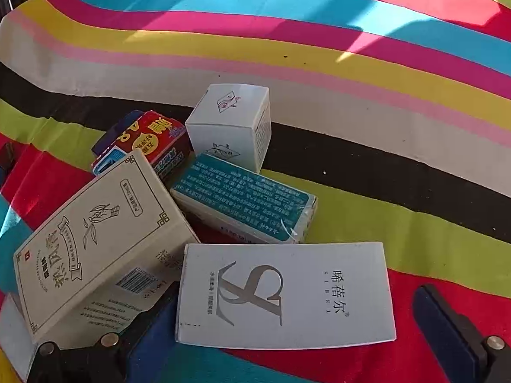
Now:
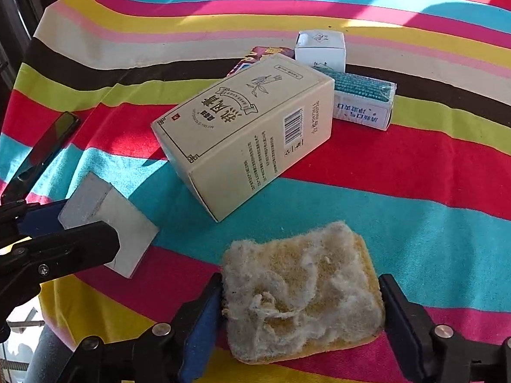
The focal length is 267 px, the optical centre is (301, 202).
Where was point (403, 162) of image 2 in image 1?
hidden
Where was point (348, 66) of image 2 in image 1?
[282, 129]
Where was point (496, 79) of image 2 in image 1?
[492, 151]
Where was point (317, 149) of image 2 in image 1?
hidden
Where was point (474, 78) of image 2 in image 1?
[462, 150]
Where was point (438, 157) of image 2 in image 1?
hidden
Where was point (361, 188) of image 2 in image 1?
hidden
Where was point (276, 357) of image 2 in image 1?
out of view
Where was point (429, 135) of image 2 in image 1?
hidden
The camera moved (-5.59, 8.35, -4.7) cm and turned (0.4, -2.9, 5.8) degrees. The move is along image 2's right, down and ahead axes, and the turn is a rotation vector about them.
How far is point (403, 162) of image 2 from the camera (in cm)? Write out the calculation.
In image 1: hidden, so can't triangulate
Depth ≈ 16.8 cm
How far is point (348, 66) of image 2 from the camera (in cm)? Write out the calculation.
In image 1: (282, 129)
Lens distortion: too large to triangulate
Depth ≈ 23.6 cm
